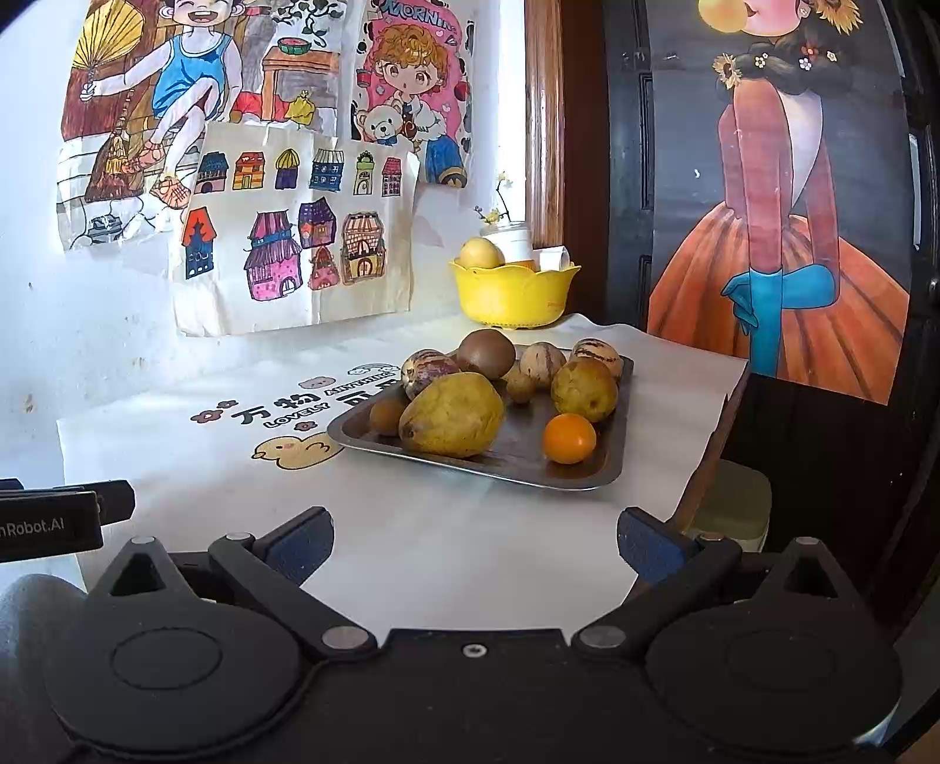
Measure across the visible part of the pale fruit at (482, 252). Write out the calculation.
Actual size ≈ 6.1 cm
Edges: (460, 252), (502, 253)
Apparent size = √((502 − 460)² + (253 − 252)²) = 42 px
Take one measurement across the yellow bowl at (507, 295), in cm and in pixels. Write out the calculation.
Actual size ≈ 17.0 cm
Edges: (459, 293), (567, 297)
Apparent size = √((567 − 459)² + (297 − 293)²) = 108 px
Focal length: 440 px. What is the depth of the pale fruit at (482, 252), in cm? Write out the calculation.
Depth = focal length × actual size / apparent size = 440 × 6.1 / 42 = 63.9 cm
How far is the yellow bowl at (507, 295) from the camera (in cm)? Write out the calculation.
Depth = focal length × actual size / apparent size = 440 × 17.0 / 108 = 69.3 cm
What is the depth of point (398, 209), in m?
0.624
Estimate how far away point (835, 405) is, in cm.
70.8
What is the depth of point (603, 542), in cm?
21.5
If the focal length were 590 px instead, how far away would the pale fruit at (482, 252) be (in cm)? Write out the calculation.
Depth = focal length × actual size / apparent size = 590 × 6.1 / 42 = 85.7 cm
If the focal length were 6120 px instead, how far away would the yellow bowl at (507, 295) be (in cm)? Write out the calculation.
Depth = focal length × actual size / apparent size = 6120 × 17.0 / 108 = 963.3 cm
